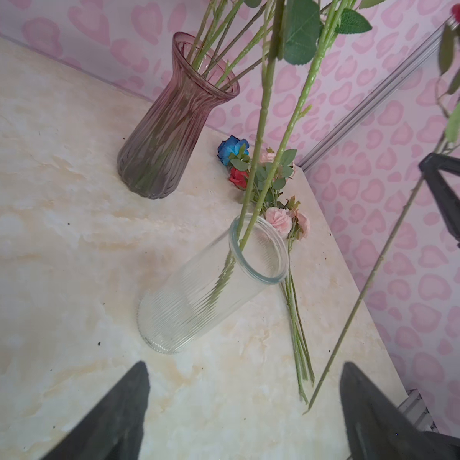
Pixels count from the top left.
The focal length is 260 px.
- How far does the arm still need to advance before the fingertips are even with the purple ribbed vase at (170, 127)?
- ~313mm
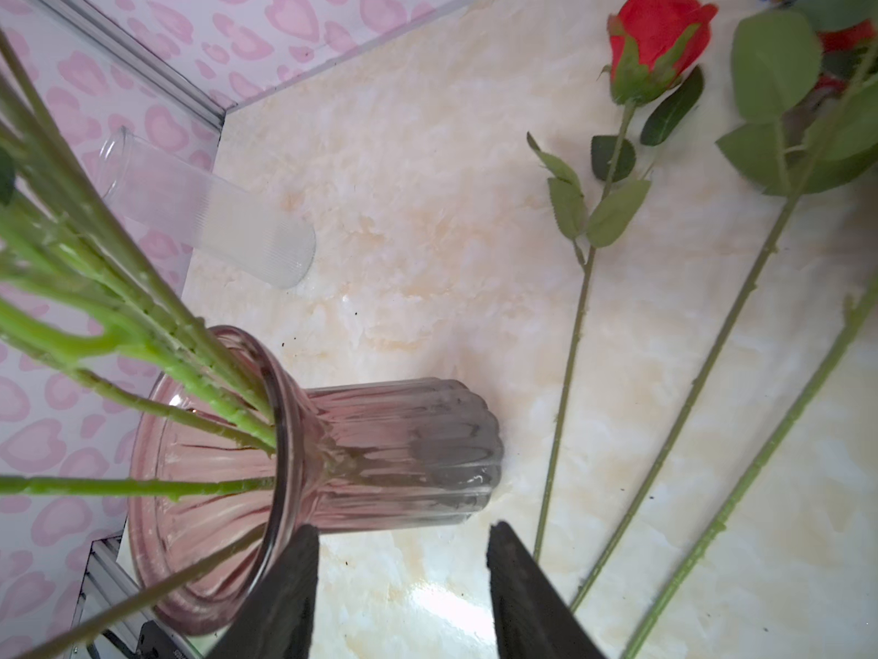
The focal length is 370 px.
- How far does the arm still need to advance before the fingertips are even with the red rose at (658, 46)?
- ~228mm
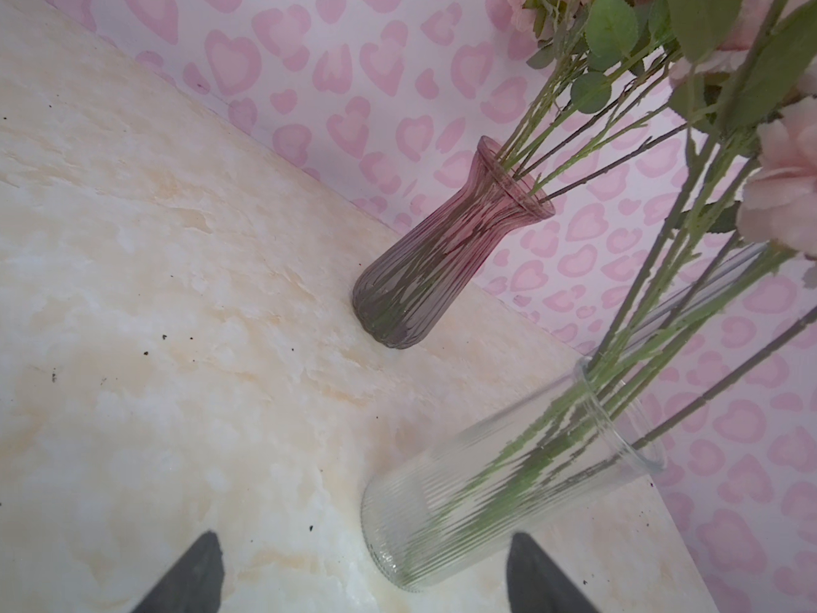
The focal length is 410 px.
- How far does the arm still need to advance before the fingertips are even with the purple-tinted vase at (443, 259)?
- ~336mm
